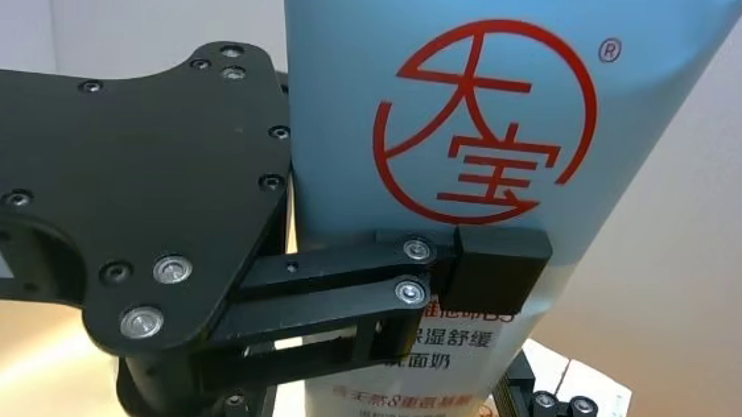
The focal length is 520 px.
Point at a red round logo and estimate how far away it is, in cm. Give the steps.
Location: (499, 162)
Edges: (393, 194), (574, 52)
Apparent size = √((574 - 393)² + (194 - 52)²) = 230 px
Physical size ≈ 3.9 cm
Depth = focal length × physical size / apparent size = 520 × 3.9 / 230 = 8.8 cm
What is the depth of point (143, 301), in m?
0.073
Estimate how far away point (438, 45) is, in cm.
8.2
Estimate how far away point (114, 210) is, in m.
0.083
